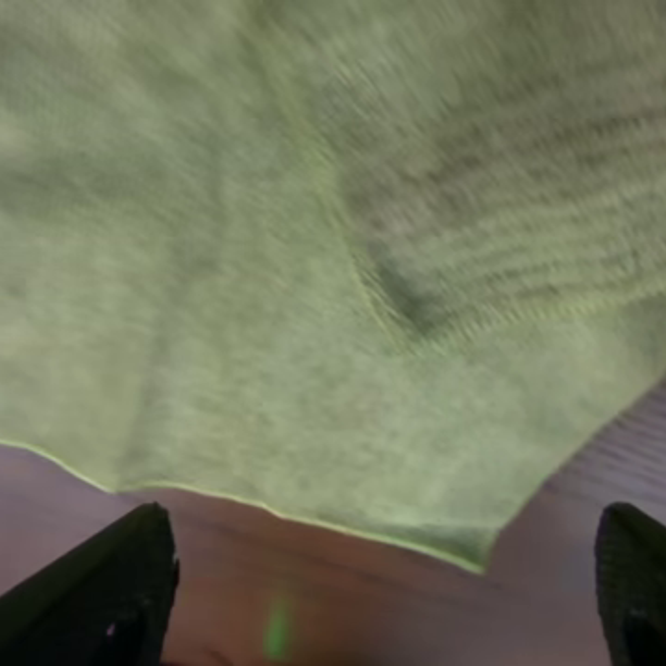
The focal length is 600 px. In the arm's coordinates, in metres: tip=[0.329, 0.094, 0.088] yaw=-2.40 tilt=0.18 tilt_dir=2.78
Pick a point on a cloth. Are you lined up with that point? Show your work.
Cloth: at (280, 256)
Going straight down, the gripper lands at: (349, 259)
Offset right in the picture ≈ -0.020 m
Offset up in the picture ≈ 0.002 m
Picture right, in the arm's axes = (cos(yaw), sin(yaw)) = (cos(-2.40), sin(-2.40)) = (-0.737, -0.675)
Picture up, in the arm's axes = (-sin(yaw), cos(yaw)) = (0.675, -0.737)
Move = offset right · picture right + offset up · picture up = -0.020 · (-0.737, -0.675) + 0.002 · (0.675, -0.737) = (0.016, 0.012) m
New position = tip + move = (0.329, 0.094) + (0.016, 0.012) = (0.345, 0.106) m
Length of the move = √(0.016² + 0.012²) = 0.02000 m
Lined up (within 0.02 m)? 0.02000 ≥ 0.02, so no
